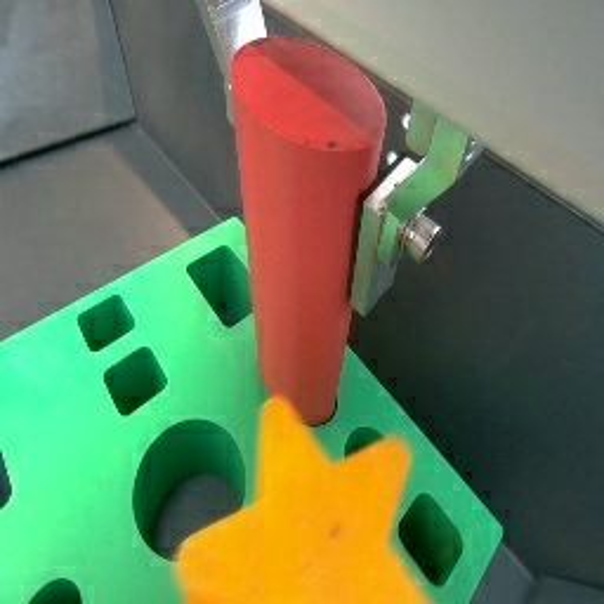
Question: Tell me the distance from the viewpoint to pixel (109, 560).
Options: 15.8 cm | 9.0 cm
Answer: 15.8 cm

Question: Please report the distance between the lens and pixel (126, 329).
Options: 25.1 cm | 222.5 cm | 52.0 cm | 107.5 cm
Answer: 25.1 cm

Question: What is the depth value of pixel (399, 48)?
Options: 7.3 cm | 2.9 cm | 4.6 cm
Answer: 7.3 cm

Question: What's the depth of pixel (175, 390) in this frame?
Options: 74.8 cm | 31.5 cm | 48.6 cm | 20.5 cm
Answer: 20.5 cm

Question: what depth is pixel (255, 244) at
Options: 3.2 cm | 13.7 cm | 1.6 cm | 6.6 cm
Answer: 13.7 cm

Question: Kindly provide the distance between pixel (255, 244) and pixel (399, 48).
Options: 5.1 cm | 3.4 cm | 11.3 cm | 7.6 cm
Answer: 7.6 cm

